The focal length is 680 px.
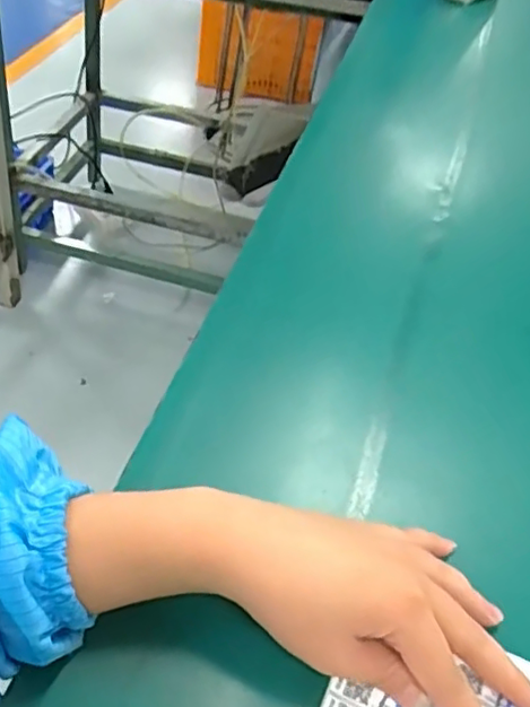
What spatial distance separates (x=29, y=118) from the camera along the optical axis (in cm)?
192.0

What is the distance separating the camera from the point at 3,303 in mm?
1616

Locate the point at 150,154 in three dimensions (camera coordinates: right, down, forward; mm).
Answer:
(-347, -572, 2001)

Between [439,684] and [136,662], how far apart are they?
123 millimetres

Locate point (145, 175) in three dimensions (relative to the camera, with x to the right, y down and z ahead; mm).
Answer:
(-364, -511, 1998)

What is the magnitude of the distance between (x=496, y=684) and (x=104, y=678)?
6.46 inches

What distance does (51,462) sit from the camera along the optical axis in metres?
0.311

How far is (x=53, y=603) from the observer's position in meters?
0.258

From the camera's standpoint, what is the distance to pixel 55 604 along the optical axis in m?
0.258

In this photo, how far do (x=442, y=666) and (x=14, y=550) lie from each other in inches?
6.80

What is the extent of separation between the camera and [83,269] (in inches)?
66.59

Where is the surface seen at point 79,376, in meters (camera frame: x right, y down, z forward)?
(-0.425, 0.057, 1.483)

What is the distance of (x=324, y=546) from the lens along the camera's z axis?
27.8 cm

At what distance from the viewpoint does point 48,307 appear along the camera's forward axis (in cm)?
165.7

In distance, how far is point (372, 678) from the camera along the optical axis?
27.7cm
